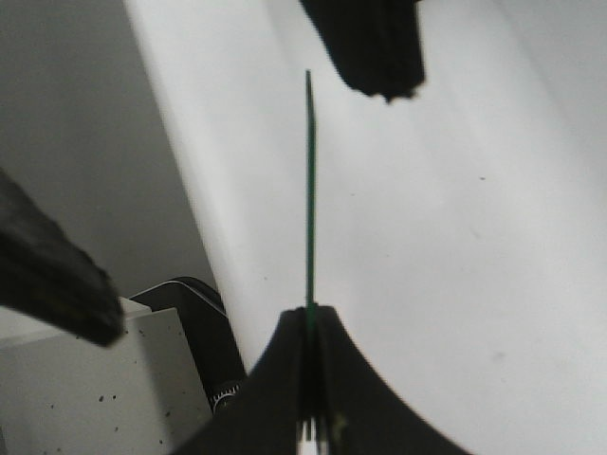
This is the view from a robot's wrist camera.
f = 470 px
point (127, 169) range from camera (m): 1.07
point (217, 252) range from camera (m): 0.24
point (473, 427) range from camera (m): 0.21
